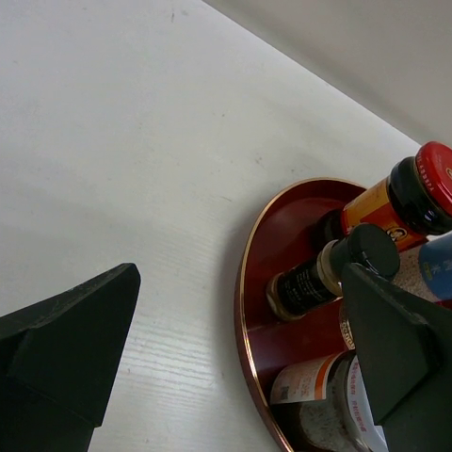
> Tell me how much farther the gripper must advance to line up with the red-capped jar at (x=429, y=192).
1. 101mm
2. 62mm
1.
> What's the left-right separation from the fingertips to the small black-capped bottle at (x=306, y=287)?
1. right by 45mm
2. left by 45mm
1.
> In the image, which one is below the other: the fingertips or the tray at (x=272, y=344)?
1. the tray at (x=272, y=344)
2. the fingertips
1.
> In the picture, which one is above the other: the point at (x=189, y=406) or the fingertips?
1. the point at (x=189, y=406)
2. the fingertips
2.
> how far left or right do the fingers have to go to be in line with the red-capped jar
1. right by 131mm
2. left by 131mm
1.
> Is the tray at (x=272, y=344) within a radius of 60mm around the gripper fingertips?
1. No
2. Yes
1.
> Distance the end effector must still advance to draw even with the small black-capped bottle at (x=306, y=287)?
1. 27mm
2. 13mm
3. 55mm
3.
